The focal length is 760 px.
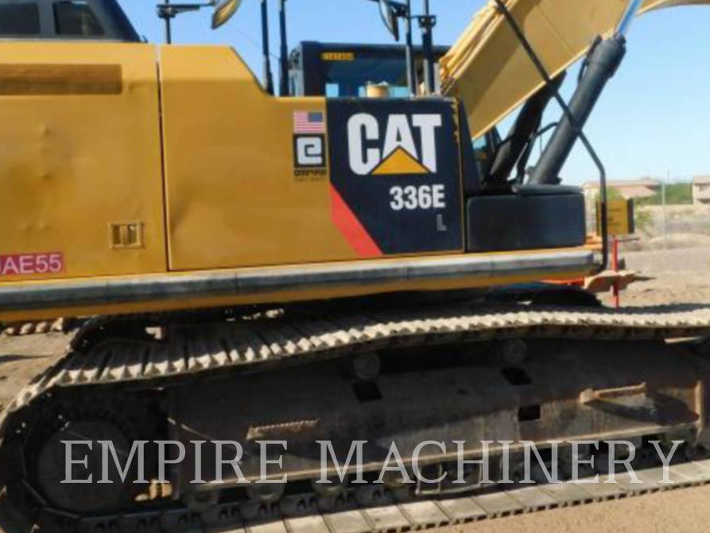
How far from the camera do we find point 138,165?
145 inches

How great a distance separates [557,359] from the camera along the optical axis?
460 centimetres

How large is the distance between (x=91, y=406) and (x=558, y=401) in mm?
2610

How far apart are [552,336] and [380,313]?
104cm

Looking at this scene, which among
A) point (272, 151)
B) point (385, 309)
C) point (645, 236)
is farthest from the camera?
point (645, 236)

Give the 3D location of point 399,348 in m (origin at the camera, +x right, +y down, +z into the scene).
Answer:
(0.26, 0.47, 4.40)

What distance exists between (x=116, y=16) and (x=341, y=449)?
2.64 metres

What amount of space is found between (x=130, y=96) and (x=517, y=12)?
275 cm

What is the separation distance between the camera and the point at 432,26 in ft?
14.6

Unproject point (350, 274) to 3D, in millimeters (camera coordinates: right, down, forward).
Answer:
(-25, 42, 3947)

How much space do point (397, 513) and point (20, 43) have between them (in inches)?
122

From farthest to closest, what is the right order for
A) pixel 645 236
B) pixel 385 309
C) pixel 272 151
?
1. pixel 645 236
2. pixel 385 309
3. pixel 272 151

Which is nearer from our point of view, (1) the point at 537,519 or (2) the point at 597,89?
(1) the point at 537,519

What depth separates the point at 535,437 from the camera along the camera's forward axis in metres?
4.44

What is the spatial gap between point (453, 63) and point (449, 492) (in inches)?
108

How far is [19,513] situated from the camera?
3.81 meters

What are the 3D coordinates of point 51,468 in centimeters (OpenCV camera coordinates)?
(-154, 102, 388)

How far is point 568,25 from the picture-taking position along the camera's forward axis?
16.9 feet

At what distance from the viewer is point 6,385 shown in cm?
795

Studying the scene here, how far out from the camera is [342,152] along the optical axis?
3.96 metres

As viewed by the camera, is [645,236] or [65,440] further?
[645,236]

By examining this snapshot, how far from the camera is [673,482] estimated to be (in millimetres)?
4438
